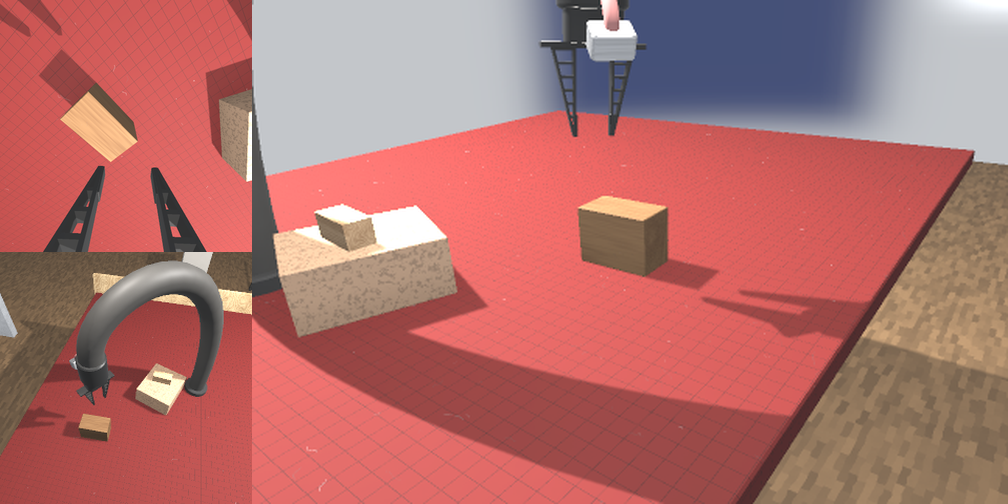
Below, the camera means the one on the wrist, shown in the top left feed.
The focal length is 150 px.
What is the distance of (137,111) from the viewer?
263 mm

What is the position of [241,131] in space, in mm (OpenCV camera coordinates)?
(177, 8, 225)

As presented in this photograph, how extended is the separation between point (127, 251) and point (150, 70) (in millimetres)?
525

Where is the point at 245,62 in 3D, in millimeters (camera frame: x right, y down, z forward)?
(191, -101, 235)

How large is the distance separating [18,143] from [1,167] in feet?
0.252

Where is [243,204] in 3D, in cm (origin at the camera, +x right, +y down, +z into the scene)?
(30.5, 20.2, 38.2)

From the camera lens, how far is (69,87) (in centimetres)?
24.0

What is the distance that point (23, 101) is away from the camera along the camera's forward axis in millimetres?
247

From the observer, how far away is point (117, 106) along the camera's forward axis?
248 millimetres

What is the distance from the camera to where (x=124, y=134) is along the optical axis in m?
0.201

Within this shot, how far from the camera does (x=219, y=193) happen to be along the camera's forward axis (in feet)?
1.182

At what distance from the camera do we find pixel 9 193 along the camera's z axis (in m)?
0.333

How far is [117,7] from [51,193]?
38.3cm

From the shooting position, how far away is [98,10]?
19.9 cm

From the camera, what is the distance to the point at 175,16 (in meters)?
0.205

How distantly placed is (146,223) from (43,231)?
0.916ft

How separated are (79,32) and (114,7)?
58 millimetres

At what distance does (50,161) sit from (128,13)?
0.969 ft

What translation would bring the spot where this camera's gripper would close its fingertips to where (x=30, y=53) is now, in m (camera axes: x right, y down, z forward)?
(-0.143, -0.143, 0.104)
